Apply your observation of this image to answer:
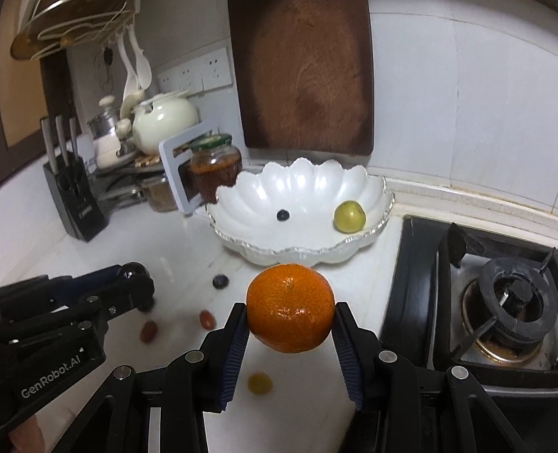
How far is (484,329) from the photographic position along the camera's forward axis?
14.8 cm

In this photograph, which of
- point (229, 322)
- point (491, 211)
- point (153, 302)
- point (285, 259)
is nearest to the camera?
point (229, 322)

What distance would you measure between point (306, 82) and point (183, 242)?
0.358 metres

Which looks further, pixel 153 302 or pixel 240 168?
pixel 240 168

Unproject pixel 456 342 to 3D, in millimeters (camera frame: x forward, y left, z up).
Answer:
(192, -183, -118)

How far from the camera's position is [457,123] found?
321 millimetres

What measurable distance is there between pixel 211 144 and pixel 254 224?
0.529 feet

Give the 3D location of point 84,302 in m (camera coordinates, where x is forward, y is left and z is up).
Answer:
(0.093, 0.097, -0.035)

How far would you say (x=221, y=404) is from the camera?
60 mm

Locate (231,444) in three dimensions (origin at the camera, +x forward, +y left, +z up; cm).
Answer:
(15.6, 4.4, -18.8)

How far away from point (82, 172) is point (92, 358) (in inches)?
22.92

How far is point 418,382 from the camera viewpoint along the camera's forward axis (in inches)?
2.33

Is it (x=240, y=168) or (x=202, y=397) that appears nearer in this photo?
(x=202, y=397)

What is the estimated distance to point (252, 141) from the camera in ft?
1.676

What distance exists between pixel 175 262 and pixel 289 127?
0.318 meters

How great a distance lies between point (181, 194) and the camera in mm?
472

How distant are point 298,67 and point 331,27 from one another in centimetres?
9.6

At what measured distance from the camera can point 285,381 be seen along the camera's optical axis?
0.678ft

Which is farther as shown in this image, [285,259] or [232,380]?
[285,259]

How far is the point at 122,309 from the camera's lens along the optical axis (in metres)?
0.118

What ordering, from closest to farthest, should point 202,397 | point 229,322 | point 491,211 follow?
point 202,397, point 229,322, point 491,211

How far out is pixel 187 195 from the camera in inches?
19.17

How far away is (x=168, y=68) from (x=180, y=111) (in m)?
0.200
